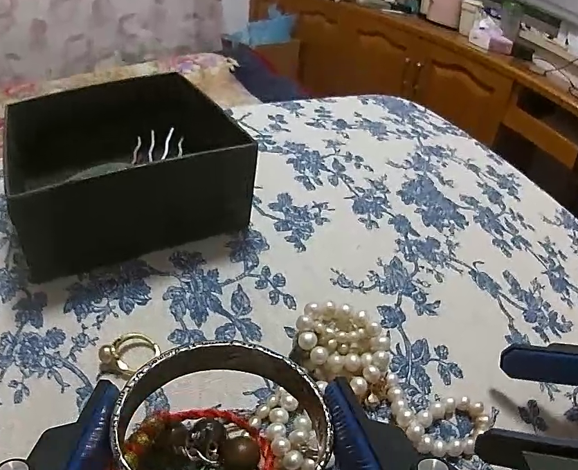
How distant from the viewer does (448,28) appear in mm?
1483

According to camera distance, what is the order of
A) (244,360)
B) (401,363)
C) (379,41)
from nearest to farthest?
1. (244,360)
2. (401,363)
3. (379,41)

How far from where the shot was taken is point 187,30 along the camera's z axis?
1.98m

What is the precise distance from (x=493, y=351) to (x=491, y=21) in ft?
4.94

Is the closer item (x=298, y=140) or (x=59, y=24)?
(x=298, y=140)

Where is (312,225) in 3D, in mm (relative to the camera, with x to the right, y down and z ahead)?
(15, -6, 265)

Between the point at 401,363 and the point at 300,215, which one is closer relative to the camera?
the point at 401,363

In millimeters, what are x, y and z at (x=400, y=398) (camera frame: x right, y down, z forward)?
(50, 69, 171)

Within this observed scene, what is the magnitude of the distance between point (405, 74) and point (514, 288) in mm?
1411

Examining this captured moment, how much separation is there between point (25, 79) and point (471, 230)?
2.05 metres

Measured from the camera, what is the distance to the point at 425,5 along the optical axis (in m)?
1.58

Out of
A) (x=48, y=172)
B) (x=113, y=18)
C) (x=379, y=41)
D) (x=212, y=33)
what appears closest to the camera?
(x=48, y=172)

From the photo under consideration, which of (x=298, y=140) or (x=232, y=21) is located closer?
(x=298, y=140)

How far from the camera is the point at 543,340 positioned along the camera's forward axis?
0.22 meters

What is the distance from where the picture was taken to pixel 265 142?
1.124 ft

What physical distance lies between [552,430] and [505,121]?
1268 mm

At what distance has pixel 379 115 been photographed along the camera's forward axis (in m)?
0.43

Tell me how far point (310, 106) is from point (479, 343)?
0.941 ft

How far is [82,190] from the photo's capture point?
0.578ft

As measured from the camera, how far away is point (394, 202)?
30.2cm

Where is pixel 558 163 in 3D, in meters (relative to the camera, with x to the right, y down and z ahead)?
(0.880, -0.248, 1.168)

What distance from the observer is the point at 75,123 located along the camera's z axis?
0.27 metres

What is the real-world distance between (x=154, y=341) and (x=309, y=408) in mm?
91
